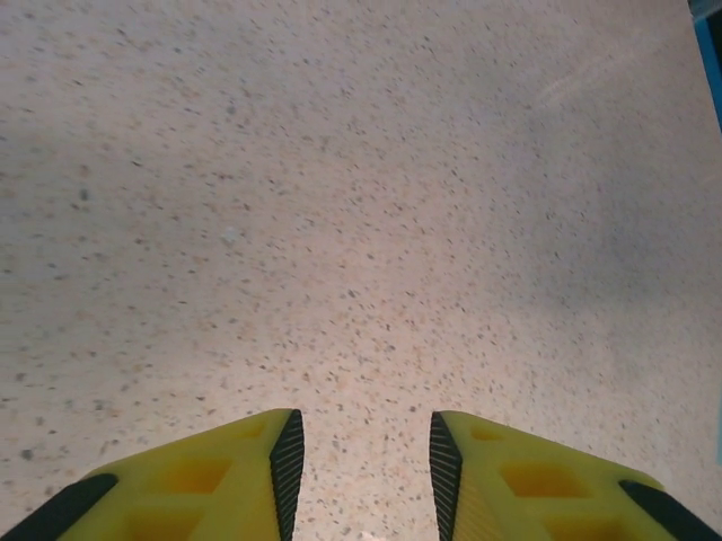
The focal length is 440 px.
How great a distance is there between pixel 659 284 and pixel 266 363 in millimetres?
390

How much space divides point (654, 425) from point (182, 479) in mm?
415

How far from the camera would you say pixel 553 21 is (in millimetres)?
423

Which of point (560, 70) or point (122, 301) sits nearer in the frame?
point (122, 301)

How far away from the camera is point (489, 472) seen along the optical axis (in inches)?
2.60

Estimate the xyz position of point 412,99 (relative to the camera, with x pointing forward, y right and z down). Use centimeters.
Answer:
(30.3, 3.6, -11.8)

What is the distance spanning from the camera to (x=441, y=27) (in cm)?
33.6

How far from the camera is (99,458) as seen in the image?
6.80 inches

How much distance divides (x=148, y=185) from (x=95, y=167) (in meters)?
0.023

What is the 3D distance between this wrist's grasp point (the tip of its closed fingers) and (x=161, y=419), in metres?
0.131

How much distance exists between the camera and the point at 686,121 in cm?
53.0

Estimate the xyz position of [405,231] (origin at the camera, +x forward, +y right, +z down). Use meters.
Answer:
(0.275, 0.028, -0.024)

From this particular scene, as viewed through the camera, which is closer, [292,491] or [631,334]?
[292,491]

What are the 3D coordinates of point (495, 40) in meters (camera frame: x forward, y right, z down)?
(0.368, 0.114, -0.195)

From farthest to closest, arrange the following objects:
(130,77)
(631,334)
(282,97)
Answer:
(631,334) > (282,97) > (130,77)

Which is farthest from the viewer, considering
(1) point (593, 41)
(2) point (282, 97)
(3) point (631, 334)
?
(1) point (593, 41)

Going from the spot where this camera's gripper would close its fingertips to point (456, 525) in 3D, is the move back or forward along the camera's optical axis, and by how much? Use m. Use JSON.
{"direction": "back", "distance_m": 0.022}

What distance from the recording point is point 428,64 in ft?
1.045

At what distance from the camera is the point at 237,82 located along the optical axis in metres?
0.239

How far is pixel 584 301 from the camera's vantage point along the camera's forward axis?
0.351m

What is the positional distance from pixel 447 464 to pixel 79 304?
0.169m

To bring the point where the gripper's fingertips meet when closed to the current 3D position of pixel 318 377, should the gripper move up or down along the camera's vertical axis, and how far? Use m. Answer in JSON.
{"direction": "down", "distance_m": 0.021}

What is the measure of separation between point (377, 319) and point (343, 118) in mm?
124

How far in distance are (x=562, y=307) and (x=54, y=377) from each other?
32.1 cm

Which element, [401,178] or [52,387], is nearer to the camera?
[52,387]

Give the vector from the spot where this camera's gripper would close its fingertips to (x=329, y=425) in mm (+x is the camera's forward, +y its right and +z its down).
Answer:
(130, -17, 45)

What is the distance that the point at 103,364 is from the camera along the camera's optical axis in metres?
0.180
